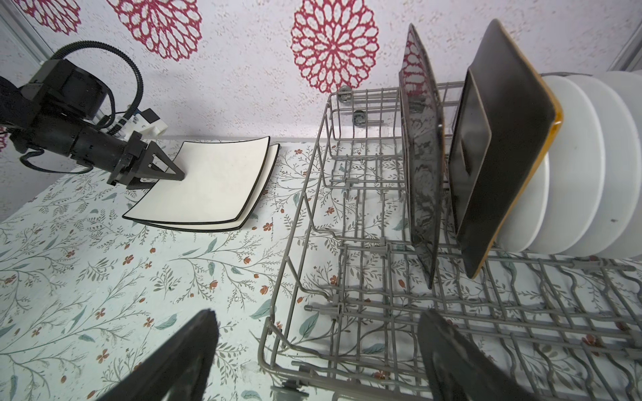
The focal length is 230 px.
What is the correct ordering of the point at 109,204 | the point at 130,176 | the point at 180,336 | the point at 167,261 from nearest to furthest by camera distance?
the point at 180,336
the point at 167,261
the point at 130,176
the point at 109,204

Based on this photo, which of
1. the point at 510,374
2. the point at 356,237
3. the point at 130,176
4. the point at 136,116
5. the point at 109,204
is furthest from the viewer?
the point at 109,204

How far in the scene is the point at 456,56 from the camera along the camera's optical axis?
39.7 centimetres

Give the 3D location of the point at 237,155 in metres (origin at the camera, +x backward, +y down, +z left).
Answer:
(-0.486, -0.080, 0.174)

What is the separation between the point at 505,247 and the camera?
254mm

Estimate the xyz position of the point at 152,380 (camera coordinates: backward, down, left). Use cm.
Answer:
(-6.0, 4.7, 4.4)

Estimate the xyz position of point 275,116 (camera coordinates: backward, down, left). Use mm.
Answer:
(-566, -185, 109)

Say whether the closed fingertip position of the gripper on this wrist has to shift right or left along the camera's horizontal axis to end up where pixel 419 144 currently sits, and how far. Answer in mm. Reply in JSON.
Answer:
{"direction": "right", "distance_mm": 73}

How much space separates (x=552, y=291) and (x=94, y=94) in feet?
2.23

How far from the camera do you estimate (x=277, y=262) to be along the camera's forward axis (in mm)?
329

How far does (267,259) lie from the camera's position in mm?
335

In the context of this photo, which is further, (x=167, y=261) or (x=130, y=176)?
(x=130, y=176)

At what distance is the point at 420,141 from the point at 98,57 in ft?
2.61

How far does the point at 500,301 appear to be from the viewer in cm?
24.6

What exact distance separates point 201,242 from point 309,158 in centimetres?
25.4

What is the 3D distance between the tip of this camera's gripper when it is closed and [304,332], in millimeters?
198

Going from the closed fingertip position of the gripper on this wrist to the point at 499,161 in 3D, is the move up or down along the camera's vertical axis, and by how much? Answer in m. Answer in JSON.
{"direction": "up", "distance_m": 0.075}

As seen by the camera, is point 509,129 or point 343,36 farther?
point 343,36

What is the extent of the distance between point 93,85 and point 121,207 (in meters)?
0.22

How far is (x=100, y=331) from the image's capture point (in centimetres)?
30.0

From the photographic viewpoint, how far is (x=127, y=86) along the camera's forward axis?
0.60 metres

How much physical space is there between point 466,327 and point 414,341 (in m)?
0.06

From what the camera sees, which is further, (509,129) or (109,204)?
(109,204)

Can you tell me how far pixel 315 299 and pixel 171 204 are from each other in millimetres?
321

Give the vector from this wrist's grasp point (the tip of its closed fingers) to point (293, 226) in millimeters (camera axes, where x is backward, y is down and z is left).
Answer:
(-158, -17, 27)

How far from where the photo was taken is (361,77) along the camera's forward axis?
458mm

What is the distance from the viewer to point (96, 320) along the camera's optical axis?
0.31m
